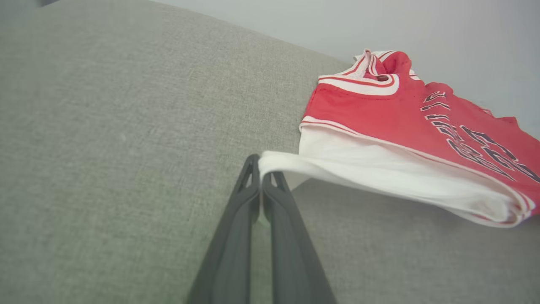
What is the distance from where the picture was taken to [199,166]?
0.459 feet

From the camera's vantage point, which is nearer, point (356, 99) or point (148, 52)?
point (148, 52)

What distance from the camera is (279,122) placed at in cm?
18.6

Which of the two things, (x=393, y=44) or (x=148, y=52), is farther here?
(x=393, y=44)

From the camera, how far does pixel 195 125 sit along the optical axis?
16.0 centimetres

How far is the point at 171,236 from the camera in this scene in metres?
0.11

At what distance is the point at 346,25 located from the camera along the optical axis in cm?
46.1

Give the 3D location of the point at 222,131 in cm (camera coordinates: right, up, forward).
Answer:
(-3.6, 1.0, 16.3)

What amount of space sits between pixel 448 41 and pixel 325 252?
584 millimetres

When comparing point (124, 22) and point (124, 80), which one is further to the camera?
point (124, 22)

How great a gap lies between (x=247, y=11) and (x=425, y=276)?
542 mm

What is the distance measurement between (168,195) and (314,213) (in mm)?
95

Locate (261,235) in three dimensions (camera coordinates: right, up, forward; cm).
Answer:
(-0.4, -5.4, 12.2)

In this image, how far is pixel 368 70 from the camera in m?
0.30

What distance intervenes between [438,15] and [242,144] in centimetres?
53.7

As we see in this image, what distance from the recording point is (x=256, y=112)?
0.610ft

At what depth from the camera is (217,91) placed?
0.19 meters
